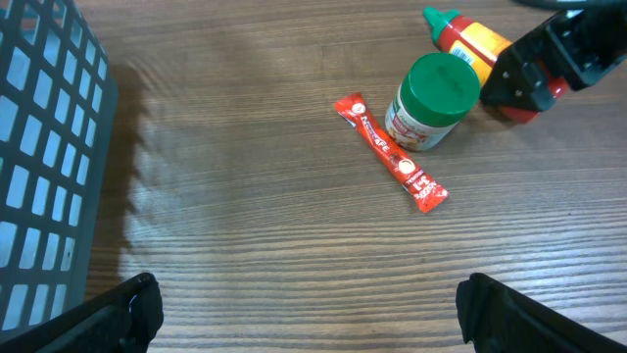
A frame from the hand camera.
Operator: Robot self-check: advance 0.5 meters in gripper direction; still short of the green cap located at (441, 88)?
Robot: no
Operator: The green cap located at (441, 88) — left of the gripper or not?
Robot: no
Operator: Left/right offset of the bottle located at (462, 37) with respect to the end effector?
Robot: right by 0.169 meters
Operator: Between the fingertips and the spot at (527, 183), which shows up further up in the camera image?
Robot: the spot at (527, 183)
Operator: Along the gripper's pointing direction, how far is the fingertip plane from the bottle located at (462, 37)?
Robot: 0.321 meters
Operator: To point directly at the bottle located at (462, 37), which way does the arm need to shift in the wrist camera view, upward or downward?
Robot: up
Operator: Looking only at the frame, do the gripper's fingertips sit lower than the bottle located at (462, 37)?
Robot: yes
